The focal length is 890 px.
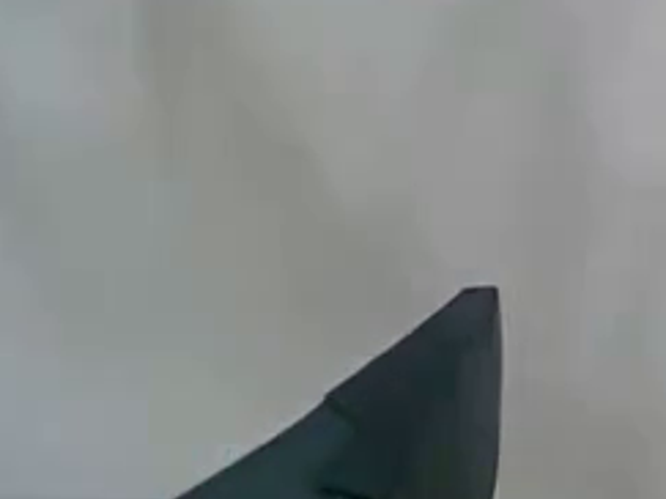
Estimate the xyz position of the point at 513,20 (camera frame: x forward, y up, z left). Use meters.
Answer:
(0.257, 0.068, -0.054)

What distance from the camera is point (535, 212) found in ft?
0.829

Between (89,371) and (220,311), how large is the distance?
1.35 inches

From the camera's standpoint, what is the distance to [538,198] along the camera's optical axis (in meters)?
0.253

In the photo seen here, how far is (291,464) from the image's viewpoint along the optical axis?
0.068 metres

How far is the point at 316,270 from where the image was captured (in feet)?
0.816

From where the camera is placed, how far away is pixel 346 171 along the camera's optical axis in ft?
0.817

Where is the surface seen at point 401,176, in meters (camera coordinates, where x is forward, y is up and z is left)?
(0.250, 0.020, -0.020)

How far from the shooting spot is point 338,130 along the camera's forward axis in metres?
0.249

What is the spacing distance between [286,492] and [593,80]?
219mm

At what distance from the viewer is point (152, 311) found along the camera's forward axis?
247 millimetres

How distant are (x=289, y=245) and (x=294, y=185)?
0.016 meters

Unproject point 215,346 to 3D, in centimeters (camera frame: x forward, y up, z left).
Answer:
(24.6, -2.5, 2.9)

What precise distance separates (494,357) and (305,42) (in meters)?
0.170

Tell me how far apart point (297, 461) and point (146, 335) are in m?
0.183

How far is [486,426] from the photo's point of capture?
0.312ft

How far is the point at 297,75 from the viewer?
249 millimetres
